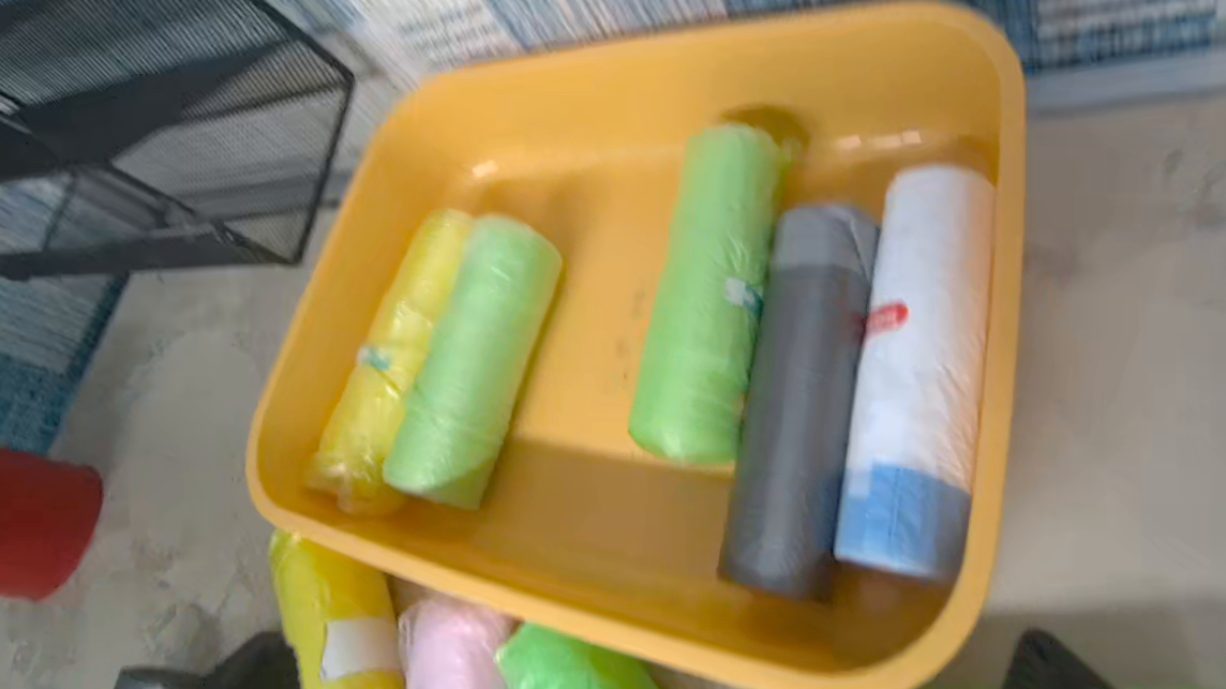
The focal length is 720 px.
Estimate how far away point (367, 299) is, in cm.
41.7
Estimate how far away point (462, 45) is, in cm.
43.7
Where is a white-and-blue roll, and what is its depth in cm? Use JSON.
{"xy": [917, 358], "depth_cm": 26.3}
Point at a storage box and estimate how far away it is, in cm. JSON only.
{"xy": [613, 134], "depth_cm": 41.5}
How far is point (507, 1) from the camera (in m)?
0.40
